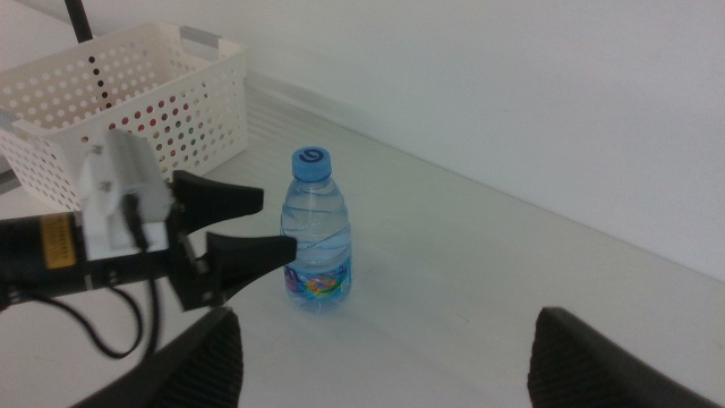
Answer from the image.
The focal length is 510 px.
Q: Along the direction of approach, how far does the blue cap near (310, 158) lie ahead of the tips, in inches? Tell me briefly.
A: About 11.6 inches along the axis.
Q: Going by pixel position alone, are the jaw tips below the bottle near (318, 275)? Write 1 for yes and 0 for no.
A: 1.
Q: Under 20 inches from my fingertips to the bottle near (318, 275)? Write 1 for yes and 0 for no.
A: 1
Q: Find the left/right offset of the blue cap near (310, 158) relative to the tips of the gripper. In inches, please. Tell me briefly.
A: 1.9 inches to the left or so.
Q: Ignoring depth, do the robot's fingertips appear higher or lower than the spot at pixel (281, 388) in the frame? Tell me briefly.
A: The robot's fingertips are higher in the frame.
